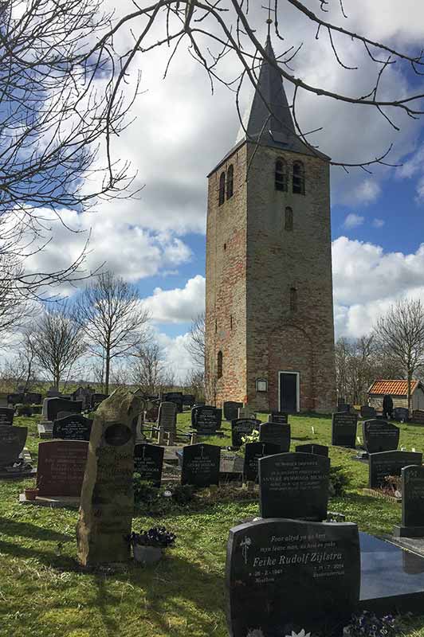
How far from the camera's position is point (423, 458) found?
40.9 feet

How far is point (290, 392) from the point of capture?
90.5ft

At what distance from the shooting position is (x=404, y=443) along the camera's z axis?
614 inches

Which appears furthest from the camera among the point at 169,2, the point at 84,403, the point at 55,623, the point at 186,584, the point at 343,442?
the point at 84,403

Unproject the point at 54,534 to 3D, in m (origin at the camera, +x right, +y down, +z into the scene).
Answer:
(-1.86, 2.56, 5.90)

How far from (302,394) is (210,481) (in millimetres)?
19568

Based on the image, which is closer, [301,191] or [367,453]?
[367,453]

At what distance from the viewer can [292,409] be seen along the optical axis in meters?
27.5

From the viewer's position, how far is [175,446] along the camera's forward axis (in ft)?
46.9

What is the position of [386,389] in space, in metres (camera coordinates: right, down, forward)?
(13.61, 5.55, 38.78)

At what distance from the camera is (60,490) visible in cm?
754

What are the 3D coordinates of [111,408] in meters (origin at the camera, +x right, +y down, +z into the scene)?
(-1.08, 0.98, 5.39)

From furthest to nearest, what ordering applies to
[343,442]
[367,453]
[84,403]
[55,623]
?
[84,403] → [343,442] → [367,453] → [55,623]

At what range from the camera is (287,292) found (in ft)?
92.6

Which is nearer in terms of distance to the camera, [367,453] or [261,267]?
[367,453]

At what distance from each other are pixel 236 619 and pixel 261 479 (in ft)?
7.34

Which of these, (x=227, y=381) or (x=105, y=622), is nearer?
(x=105, y=622)

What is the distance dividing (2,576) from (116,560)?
1.07 m

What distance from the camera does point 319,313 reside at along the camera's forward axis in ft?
95.1

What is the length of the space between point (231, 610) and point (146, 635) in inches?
28.0

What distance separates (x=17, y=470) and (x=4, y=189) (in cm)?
633

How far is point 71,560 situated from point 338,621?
270 cm

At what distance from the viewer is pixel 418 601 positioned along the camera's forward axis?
4332 mm
